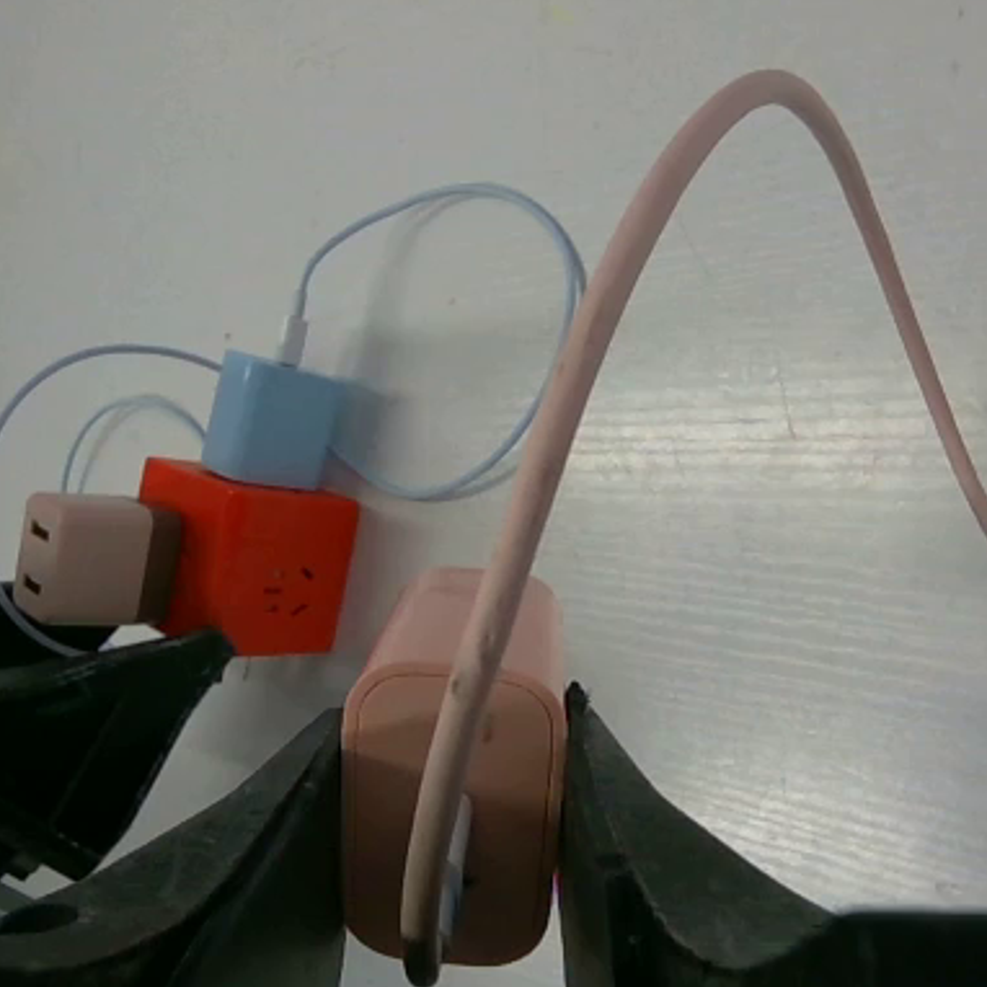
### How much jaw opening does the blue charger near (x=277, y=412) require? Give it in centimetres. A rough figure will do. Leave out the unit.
4

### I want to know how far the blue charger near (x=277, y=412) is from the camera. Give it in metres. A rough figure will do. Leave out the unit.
0.35

